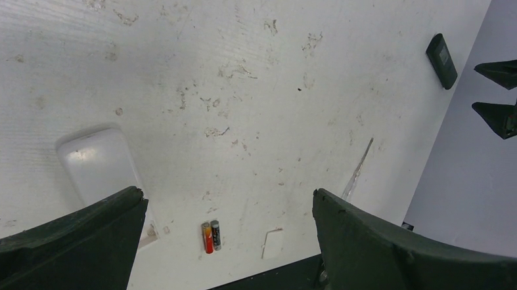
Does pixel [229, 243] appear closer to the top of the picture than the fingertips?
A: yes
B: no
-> B
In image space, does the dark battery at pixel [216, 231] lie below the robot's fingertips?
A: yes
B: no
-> A
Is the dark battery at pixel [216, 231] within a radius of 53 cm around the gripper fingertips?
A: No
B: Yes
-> B
